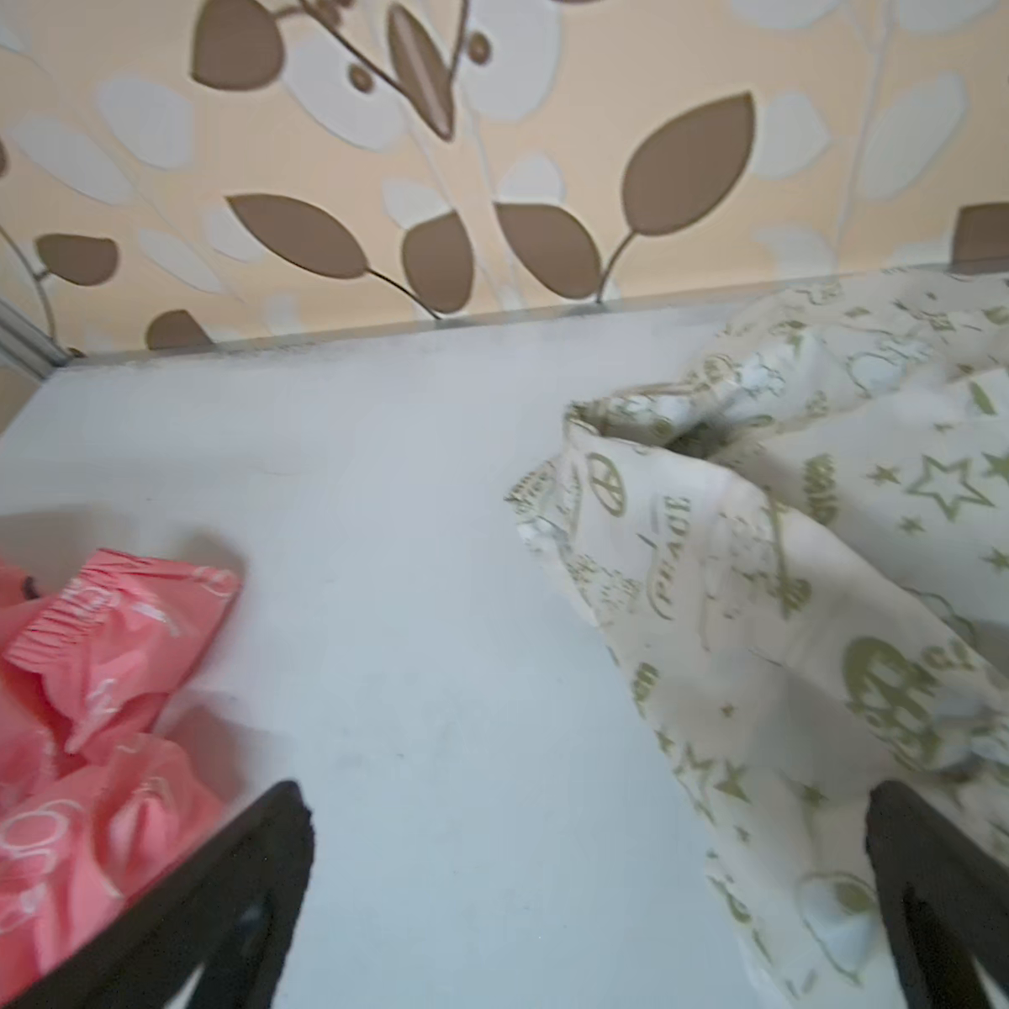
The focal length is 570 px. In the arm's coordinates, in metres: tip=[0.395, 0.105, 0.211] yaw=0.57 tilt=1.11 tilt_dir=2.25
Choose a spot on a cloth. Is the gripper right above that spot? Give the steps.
Cloth: at (970, 544)
Spot straight below the gripper: (676, 885)
Error right in the image ≈ 0.111 m
Error up in the image ≈ 0.077 m
Image right, in the arm's axes = (cos(yaw), sin(yaw)) = (cos(0.57), sin(0.57)) = (0.842, 0.540)
Image up, in the arm's axes = (-sin(yaw), cos(yaw)) = (-0.540, 0.842)
Move = error right × image right + error up × image up = 0.111 × (0.842, 0.540) + 0.077 × (-0.540, 0.842) = (0.052, 0.125) m
New position = tip + move = (0.395, 0.105) + (0.052, 0.125) = (0.447, 0.230) m
Distance to move = √(0.052² + 0.125²) = 0.135 m
Lined up (within 0.02 m)? 0.135 ≥ 0.02, so no
